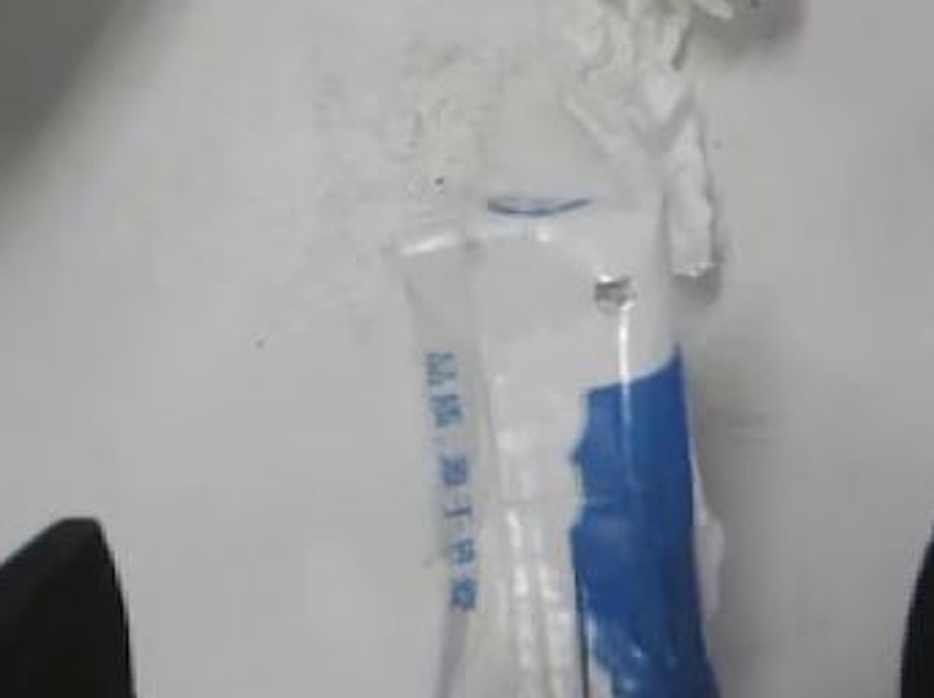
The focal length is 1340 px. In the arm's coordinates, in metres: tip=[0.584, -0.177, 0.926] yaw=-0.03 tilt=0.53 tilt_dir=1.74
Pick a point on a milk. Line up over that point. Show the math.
Milk: at (560, 532)
Going straight down, the gripper lands at: (553, 588)
Error right in the picture ~ 0.001 m
Error up in the picture ~ 0.007 m
Picture right, in the arm's axes = (cos(yaw), sin(yaw)) = (cos(-0.03), sin(-0.03)) = (1.000, -0.030)
Picture up, in the arm's axes = (-sin(yaw), cos(yaw)) = (0.030, 1.000)
Move = error right * picture right + error up * picture up = 0.001 * (1.000, -0.030) + 0.007 * (0.030, 1.000) = (0.001, 0.007) m
Goal = tip + move = (0.584, -0.177) + (0.001, 0.007) = (0.585, -0.170) m
Length of the move = sqrt(0.001**2 + 0.007**2) = 0.007 m
Lined up to begin with (within 0.02 m)? 0.007 < 0.02, so yes
